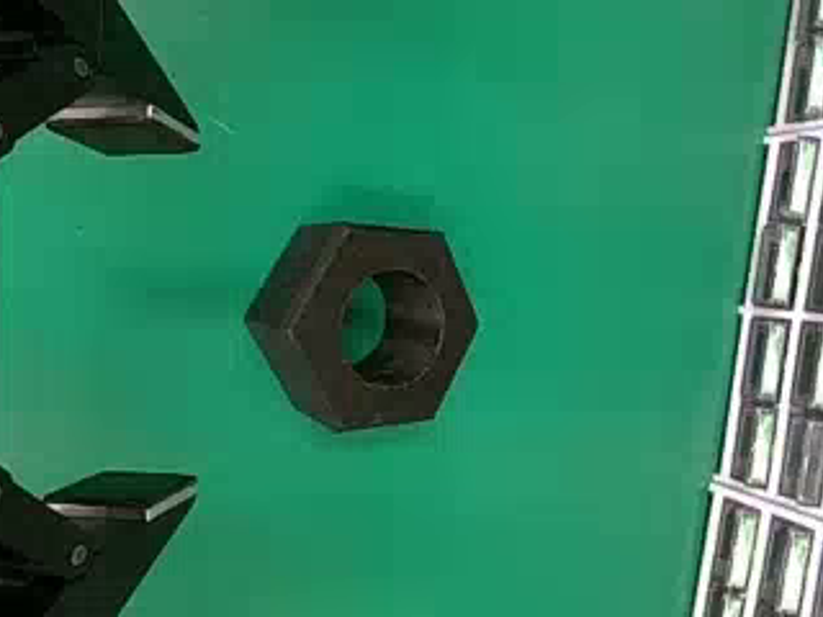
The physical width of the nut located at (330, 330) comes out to 9.9 centimeters.
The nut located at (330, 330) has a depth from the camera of 22.0 centimeters.
